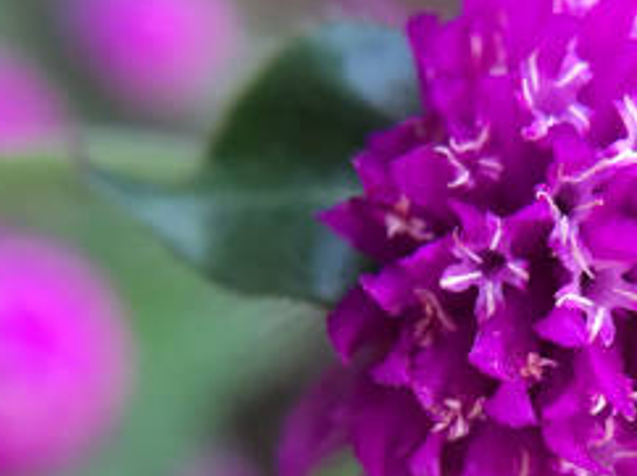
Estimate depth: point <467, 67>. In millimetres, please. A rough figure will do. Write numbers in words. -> Seventy-seven millimetres.
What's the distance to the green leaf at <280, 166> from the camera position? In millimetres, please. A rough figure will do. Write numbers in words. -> Eighty millimetres.
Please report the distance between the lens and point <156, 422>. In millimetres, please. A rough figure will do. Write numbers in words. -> One hundred sixty-two millimetres.
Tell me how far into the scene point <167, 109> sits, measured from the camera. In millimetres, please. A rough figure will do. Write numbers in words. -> One hundred eighty-four millimetres.
